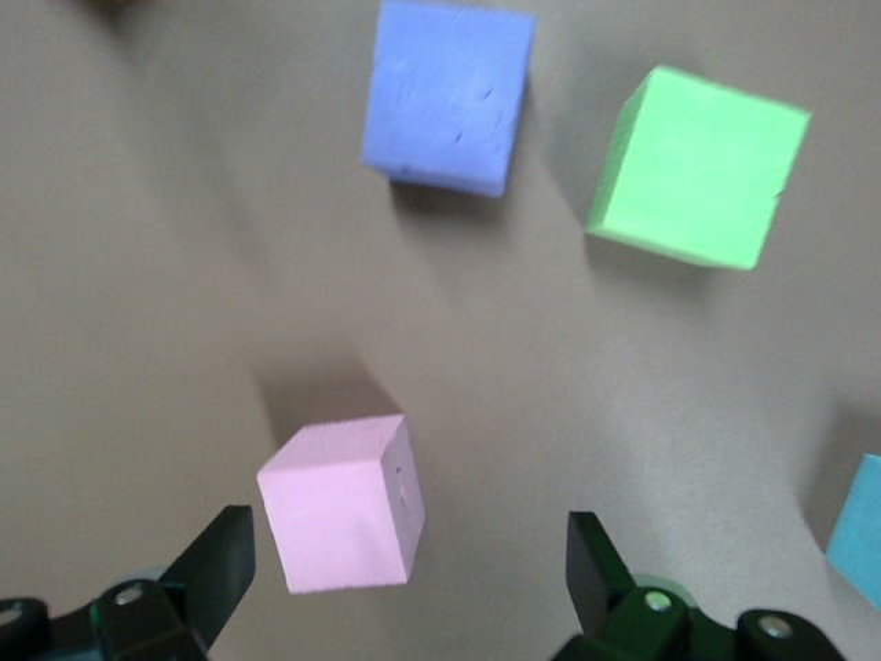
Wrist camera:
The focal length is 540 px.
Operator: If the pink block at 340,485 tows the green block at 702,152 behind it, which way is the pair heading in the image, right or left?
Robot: left
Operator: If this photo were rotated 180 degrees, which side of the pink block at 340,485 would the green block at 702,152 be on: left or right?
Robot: left
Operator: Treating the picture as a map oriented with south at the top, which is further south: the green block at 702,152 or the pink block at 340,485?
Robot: the green block
